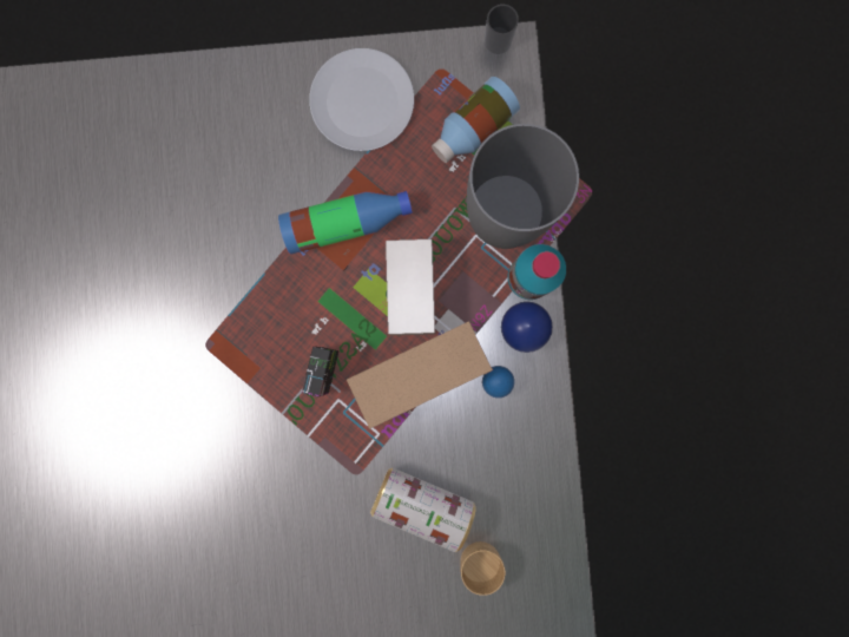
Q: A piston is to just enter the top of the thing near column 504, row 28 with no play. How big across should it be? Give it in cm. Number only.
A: 3.7
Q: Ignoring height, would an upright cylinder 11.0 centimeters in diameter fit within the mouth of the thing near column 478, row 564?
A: no
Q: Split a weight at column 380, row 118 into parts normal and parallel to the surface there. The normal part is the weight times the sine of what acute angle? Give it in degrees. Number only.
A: 90
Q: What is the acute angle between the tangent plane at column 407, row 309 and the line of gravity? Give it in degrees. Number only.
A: 90
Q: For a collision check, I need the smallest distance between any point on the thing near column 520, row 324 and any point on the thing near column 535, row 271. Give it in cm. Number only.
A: 0.6
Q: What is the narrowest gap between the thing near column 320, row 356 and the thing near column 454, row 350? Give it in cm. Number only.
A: 2.8
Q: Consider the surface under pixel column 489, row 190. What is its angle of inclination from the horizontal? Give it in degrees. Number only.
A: 0
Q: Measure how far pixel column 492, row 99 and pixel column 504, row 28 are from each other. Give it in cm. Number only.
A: 13.5
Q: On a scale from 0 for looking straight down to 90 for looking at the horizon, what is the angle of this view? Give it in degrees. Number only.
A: 3
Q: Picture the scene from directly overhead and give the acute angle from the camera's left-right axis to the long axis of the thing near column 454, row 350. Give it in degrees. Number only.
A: 25
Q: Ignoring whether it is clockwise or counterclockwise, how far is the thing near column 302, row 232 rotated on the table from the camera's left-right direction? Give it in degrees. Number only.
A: 15
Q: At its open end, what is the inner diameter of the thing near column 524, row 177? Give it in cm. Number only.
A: 11.5
